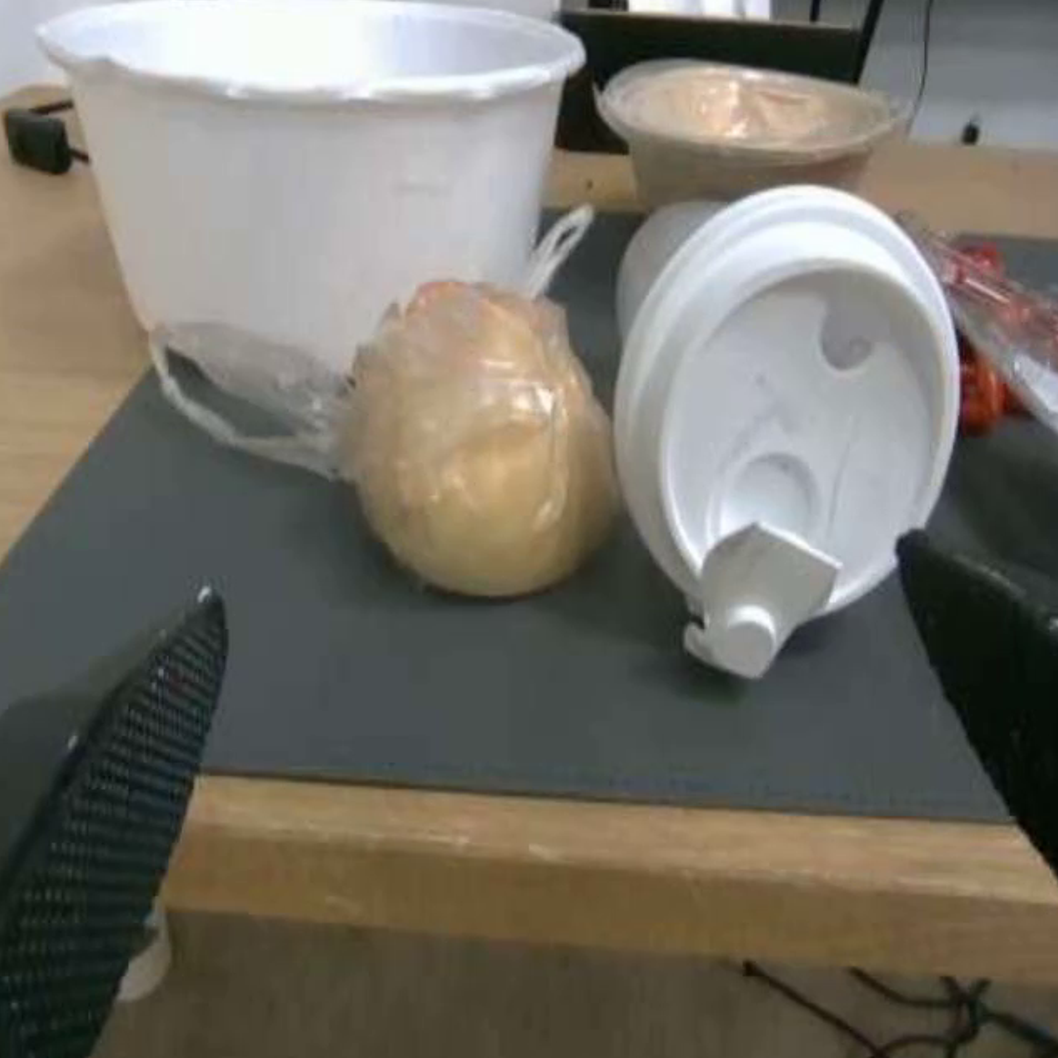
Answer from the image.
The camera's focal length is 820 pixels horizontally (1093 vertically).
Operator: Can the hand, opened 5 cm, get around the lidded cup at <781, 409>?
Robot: no
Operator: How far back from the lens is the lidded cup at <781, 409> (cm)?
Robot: roughly 20 cm
